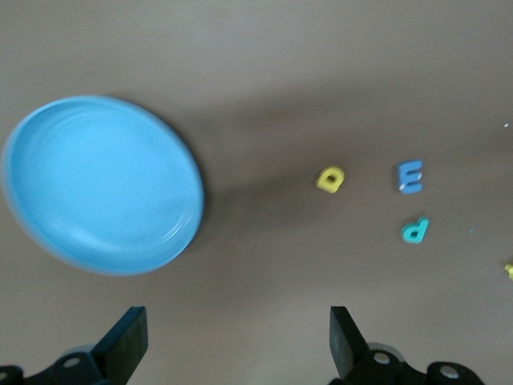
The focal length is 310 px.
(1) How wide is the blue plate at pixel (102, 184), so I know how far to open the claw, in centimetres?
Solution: 19.7 centimetres
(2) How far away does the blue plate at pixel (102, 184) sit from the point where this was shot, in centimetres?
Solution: 33.8 centimetres
